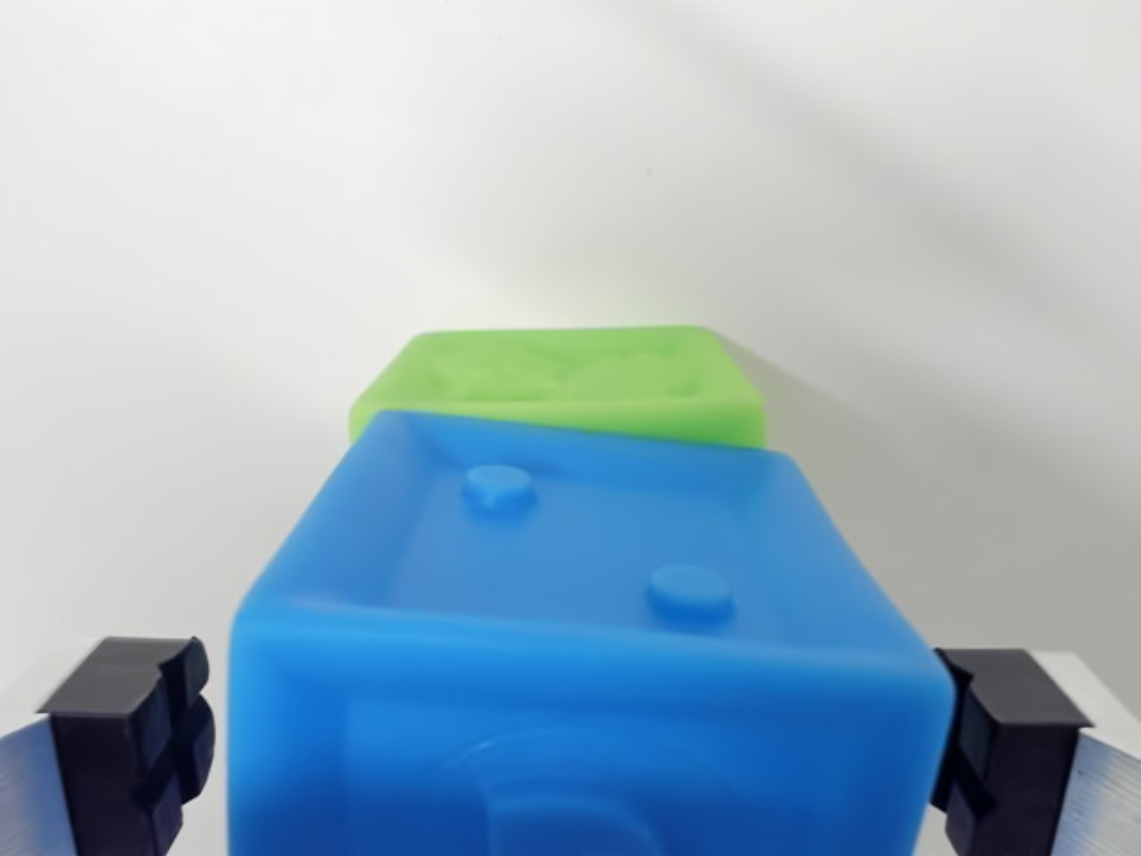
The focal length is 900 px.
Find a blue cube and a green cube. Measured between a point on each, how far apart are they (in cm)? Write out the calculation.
Blue cube: pixel (525, 641), depth ≈ 6.7 cm
Green cube: pixel (644, 382), depth ≈ 12.9 cm
Offset across the image ≈ 2.6 cm
Depth offset = 12.9 - 6.7 = 6.2 cm
Straight-line distance = √(offset across the image² + depth offset²) = √(2.6² + 6.2²) = 6.7 cm
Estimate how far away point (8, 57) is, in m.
0.149
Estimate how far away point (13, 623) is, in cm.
17.8
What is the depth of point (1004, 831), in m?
0.093
